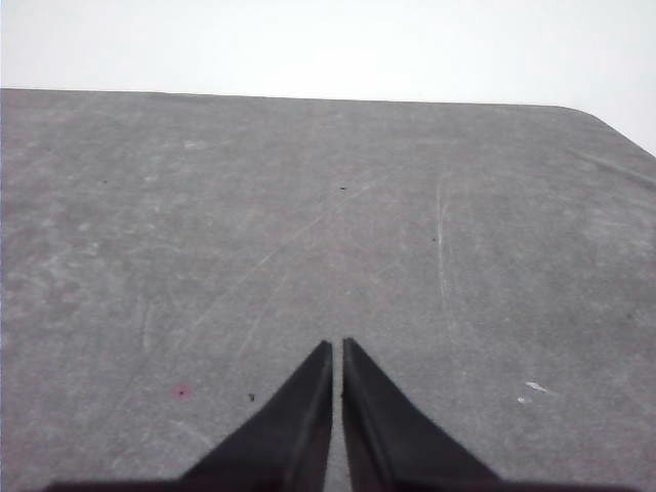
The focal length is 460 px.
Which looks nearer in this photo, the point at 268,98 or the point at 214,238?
the point at 214,238

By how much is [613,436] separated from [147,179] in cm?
42.1

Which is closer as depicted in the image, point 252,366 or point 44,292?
point 252,366

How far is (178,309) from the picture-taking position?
0.30 metres

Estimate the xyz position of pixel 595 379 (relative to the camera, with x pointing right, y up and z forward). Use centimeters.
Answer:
(14.9, -7.8, 26.9)

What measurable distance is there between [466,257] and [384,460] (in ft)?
1.02

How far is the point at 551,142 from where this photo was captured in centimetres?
59.0

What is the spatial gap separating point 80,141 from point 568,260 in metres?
0.51

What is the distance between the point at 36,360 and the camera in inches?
10.27

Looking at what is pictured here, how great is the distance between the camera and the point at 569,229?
41.1 centimetres

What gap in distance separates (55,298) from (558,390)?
314 millimetres

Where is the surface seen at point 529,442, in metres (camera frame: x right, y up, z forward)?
(0.096, -0.099, 0.233)

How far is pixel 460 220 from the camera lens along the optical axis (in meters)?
0.41

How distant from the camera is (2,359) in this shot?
260mm

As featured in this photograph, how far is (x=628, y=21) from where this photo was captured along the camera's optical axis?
25.61 inches

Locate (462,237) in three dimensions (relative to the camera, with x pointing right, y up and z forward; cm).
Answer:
(10.7, 0.6, 39.2)

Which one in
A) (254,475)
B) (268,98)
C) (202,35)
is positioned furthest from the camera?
(268,98)

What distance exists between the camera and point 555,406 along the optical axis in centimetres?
25.2

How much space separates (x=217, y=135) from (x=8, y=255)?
27.5 centimetres

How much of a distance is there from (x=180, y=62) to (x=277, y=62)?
0.14 meters

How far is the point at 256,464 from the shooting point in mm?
70

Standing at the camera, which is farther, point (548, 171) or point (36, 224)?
point (548, 171)

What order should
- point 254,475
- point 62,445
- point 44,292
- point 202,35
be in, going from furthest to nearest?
1. point 202,35
2. point 44,292
3. point 62,445
4. point 254,475
